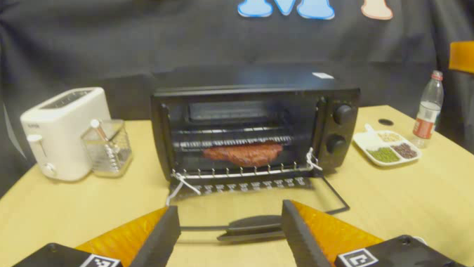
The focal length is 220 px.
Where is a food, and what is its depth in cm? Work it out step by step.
Pixel: (251, 155)
Opposite edges: (210, 159), (280, 152)
Apparent size = sqrt((280 - 210)**2 + (159 - 152)**2) = 70 px
Physical size ~ 12.8 cm
Distance = focal length * physical size / apparent size = 220 * 12.8 / 70 = 40.2 cm
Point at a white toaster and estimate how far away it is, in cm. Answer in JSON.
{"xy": [57, 119], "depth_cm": 35.1}
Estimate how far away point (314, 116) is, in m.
0.38
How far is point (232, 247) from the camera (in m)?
0.26
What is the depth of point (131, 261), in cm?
7.2
